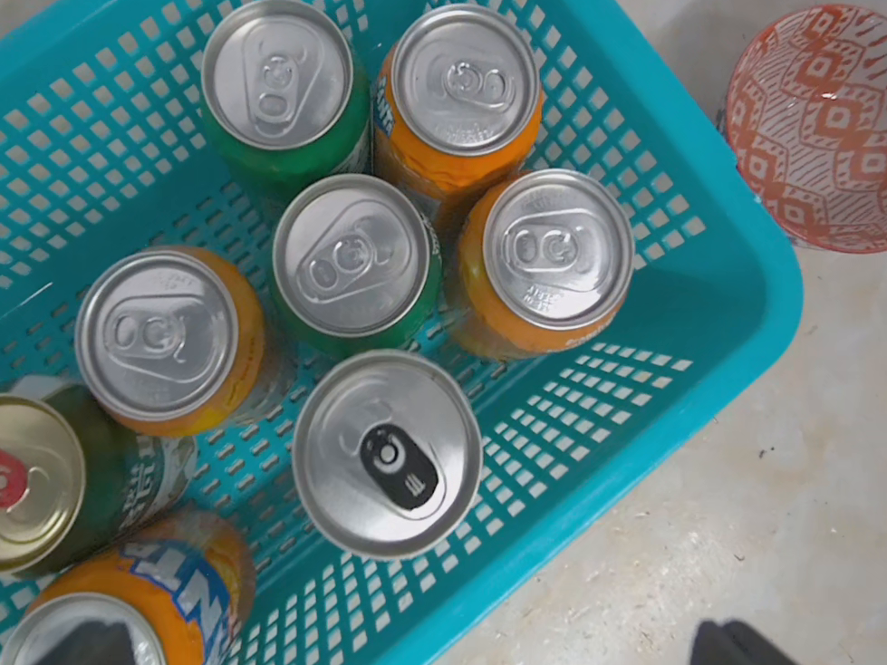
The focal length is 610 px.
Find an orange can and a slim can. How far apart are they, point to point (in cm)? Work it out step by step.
Orange can: at (460, 86), depth: about 21.0 cm
Slim can: at (170, 584), depth: about 20.4 cm
Difference in the image plane: about 18.6 cm
Depth difference = 21.0 - 20.4 = 0.6 cm
Total distance = sqrt(difference in the image plane^2 + depth difference^2) = sqrt(18.6^2 + 0.6^2) = 18.6 cm
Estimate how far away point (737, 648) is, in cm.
8.2
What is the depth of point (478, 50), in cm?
21.2
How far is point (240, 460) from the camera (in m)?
0.301
